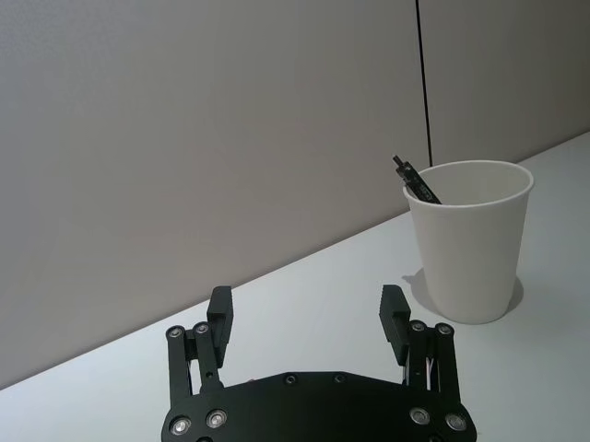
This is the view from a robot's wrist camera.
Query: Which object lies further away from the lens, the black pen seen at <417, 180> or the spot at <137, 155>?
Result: spot at <137, 155>
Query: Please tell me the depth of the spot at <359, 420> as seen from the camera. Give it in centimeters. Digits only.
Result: 10.2
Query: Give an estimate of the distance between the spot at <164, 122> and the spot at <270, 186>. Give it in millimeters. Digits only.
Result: 129
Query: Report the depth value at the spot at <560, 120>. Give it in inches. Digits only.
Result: 22.4
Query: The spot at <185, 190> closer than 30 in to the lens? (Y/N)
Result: Y
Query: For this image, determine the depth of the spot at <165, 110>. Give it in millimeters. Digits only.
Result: 338
